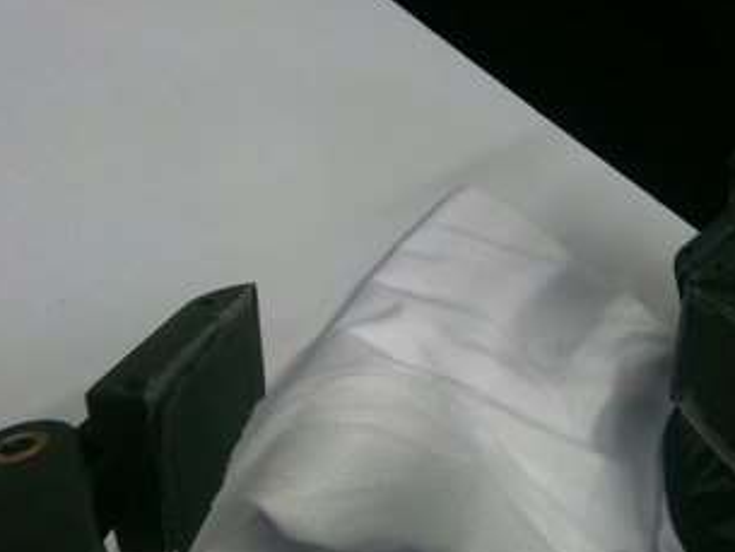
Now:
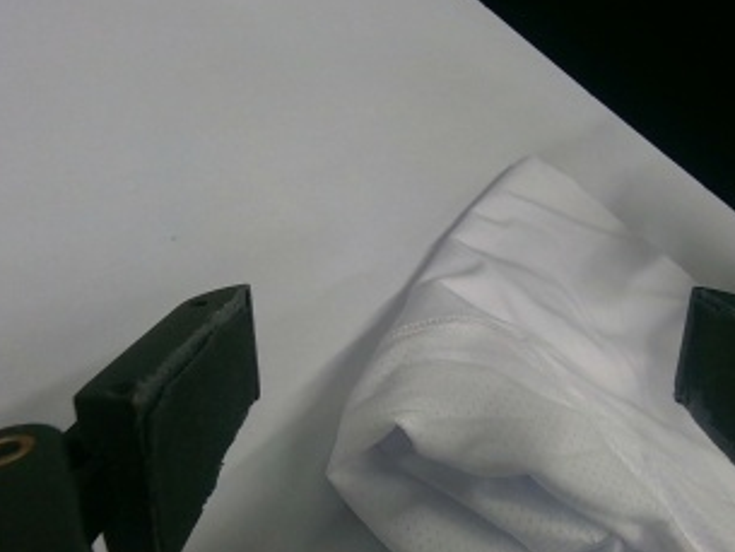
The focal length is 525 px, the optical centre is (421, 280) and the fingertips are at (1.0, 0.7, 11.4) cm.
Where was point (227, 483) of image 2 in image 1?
out of view
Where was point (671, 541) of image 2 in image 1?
out of view
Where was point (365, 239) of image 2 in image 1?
[279, 287]
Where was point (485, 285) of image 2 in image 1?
[399, 328]
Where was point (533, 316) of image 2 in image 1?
[453, 357]
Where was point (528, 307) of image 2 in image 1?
[449, 347]
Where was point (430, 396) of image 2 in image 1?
[305, 467]
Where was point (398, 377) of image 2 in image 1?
[280, 445]
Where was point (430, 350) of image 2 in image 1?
[318, 411]
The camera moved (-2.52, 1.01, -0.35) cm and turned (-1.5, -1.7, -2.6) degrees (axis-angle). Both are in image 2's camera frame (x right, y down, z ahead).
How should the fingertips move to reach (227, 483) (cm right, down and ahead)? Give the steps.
In image 1: out of view, so can't triangulate
Depth ≈ 12.2 cm
Right of the camera = (x - centre x) * depth / focal length = (227 - 421) * 12.2 / 525 = -4.5 cm
Down from the camera = (y - centre y) * depth / focal length = (483 - 280) * 12.2 / 525 = 4.7 cm
From the fingertips = (right, down, depth) - fingertips = (-4.5, 4.7, 12.2) - (1.0, 0.7, 11.4) = (-5.5, 4.0, 0.8) cm
Is that point where the fingertips would close? no
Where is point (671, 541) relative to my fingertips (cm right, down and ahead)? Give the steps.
In image 1: out of view, so can't triangulate
Depth ≈ 12.7 cm
Right of the camera = (x - centre x) * depth / focal length = (671 - 421) * 12.7 / 525 = 6.0 cm
Down from the camera = (y - centre y) * depth / focal length = (541 - 280) * 12.7 / 525 = 6.3 cm
From the fingertips = (right, down, depth) - fingertips = (6.0, 6.3, 12.7) - (1.0, 0.7, 11.4) = (5.0, 5.6, 1.3) cm
Is that point where the fingertips would close? no
